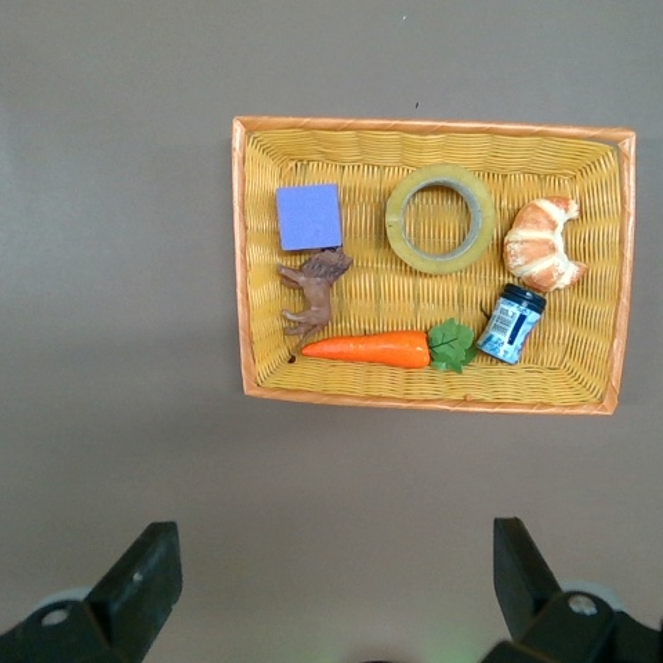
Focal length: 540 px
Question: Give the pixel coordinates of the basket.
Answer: (x=426, y=129)

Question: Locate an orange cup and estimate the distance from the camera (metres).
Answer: This photo doesn't show any orange cup.

